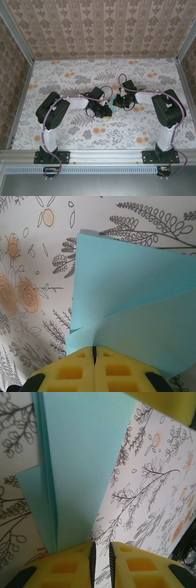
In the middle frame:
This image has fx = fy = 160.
Q: What distance separates the paper at (144, 302) from the camera?
[a] 29 millimeters
[b] 68 millimeters
[c] 44 millimeters
[d] 19 millimeters
A: [b] 68 millimeters
Q: Check whether the distance from the camera to the surface at (22, 359) exceeds 130 millimeters.
[a] Yes
[b] No
A: [a] Yes
Q: Find how much deeper the surface at (19, 259) is than the surface at (112, 348) in this image.
[a] 50 millimeters
[b] 33 millimeters
[c] 22 millimeters
A: [b] 33 millimeters
Q: Say which is more distant from the camera: the surface at (1, 353) or the surface at (79, 311).
[a] the surface at (79, 311)
[b] the surface at (1, 353)
A: [b] the surface at (1, 353)
Q: Please tell me the depth of the surface at (45, 289) as seen from the camera.
[a] 72 millimeters
[b] 108 millimeters
A: [b] 108 millimeters
Q: What is the distance between the camera and the surface at (58, 361)?
[a] 51 millimeters
[b] 103 millimeters
[c] 72 millimeters
[d] 148 millimeters
A: [c] 72 millimeters
Q: Calculate the distance from the surface at (1, 353) to the paper at (144, 302).
[a] 338 millimeters
[b] 220 millimeters
A: [b] 220 millimeters
